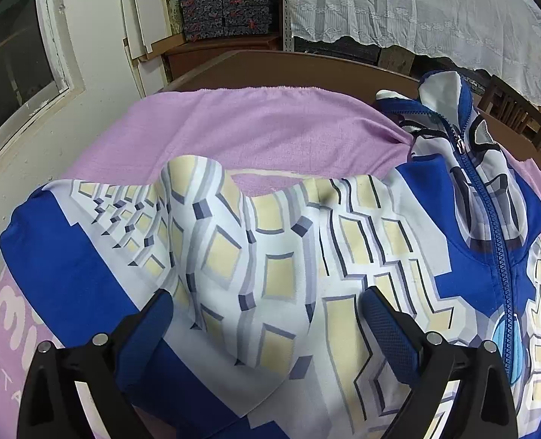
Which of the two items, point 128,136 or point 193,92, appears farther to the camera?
point 193,92

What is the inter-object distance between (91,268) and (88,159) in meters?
0.147

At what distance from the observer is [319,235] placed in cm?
11.7

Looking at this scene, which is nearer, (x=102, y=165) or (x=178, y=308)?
(x=178, y=308)

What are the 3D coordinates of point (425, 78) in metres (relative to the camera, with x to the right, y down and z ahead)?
(0.221, -0.203, 0.229)

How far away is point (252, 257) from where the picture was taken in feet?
0.359

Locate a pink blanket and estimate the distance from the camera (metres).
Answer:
(259, 127), 0.204 metres

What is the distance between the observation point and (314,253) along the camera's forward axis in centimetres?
11.0

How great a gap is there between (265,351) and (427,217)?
0.123 meters

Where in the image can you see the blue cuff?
(63, 262)

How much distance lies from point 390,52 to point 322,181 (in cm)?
105.7

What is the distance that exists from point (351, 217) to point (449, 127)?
162mm

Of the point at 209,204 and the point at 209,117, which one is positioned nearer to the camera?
the point at 209,204

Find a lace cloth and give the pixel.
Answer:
(418, 10)

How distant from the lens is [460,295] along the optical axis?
0.099 meters

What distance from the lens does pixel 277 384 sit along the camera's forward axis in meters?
0.076

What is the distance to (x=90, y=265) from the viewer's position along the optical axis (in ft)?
0.393

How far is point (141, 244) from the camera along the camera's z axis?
5.21 inches

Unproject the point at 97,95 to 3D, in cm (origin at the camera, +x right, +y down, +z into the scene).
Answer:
(-75.7, -55.0, 69.5)

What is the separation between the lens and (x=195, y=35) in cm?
93.7
